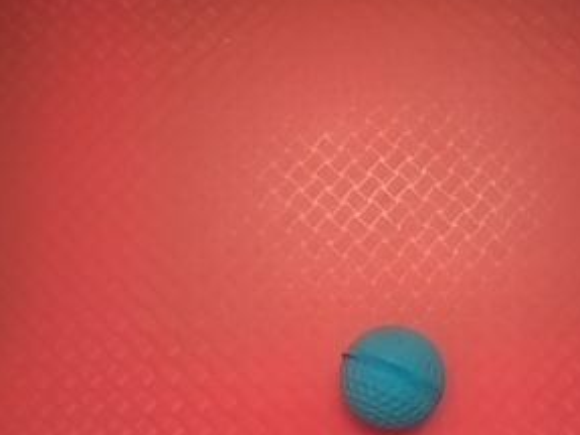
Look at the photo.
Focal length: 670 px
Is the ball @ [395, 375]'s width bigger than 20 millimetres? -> yes
